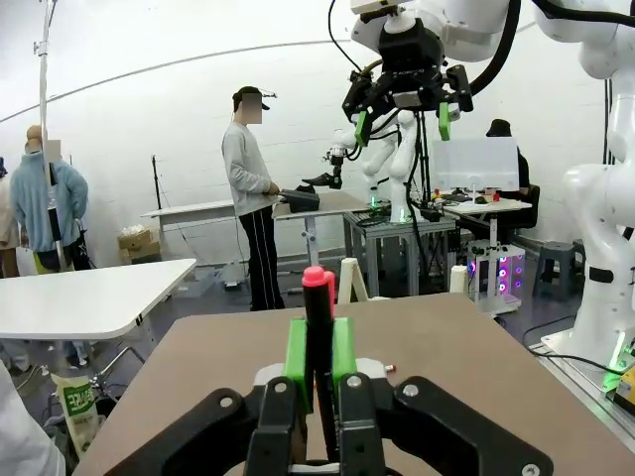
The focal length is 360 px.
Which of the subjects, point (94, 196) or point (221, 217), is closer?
point (221, 217)

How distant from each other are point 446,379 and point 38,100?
5276 mm

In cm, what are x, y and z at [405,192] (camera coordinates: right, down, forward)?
(53.3, -34.2, 218.3)

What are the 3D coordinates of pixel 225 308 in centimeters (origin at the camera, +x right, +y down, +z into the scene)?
(-82.3, 53.5, 305.2)

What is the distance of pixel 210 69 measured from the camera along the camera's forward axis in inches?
139.81

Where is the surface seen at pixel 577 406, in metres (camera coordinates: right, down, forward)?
(0.313, 0.192, 0.326)

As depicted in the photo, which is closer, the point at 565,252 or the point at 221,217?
the point at 565,252

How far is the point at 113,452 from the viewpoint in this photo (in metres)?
0.323

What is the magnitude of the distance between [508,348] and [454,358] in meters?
0.092

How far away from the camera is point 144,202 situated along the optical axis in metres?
3.837

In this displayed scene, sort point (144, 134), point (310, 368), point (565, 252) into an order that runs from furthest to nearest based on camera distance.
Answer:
point (144, 134)
point (565, 252)
point (310, 368)

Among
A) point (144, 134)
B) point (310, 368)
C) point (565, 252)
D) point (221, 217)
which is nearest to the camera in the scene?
point (310, 368)

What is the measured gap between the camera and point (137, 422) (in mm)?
382

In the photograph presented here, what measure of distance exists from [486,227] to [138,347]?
8.607 ft

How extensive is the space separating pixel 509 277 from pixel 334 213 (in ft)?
4.764

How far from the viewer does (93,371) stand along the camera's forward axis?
2.048 meters

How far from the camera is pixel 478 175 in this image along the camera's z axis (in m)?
2.303

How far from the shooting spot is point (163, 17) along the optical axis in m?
3.308

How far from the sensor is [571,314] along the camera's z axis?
7.220ft

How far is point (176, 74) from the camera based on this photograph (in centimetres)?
352.6

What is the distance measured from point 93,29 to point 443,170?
4326mm

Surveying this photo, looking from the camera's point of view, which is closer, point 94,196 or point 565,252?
point 565,252

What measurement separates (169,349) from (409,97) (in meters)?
0.541
